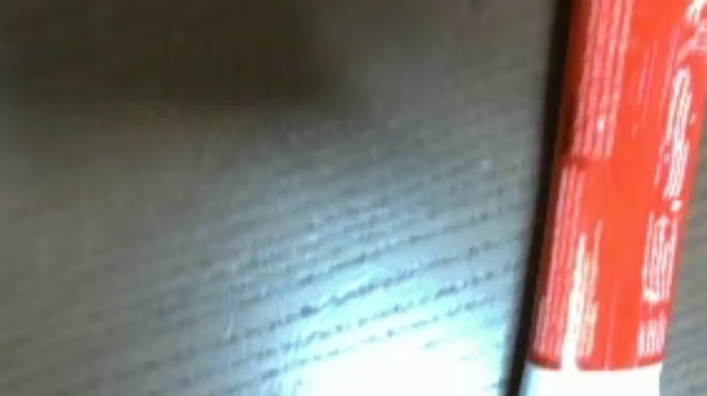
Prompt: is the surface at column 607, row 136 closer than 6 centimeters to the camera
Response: Nope.

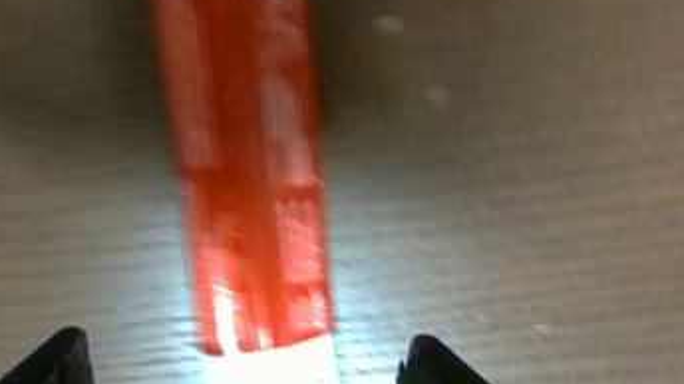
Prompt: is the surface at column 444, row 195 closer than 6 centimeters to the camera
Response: Nope.

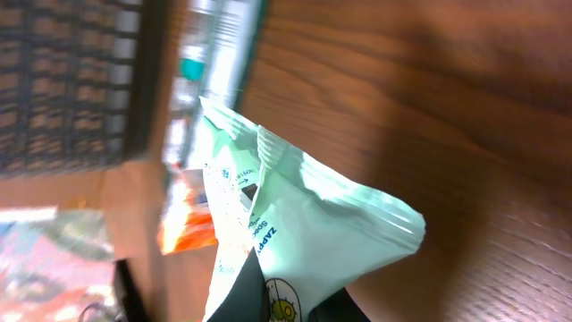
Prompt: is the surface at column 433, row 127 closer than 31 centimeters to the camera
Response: Yep.

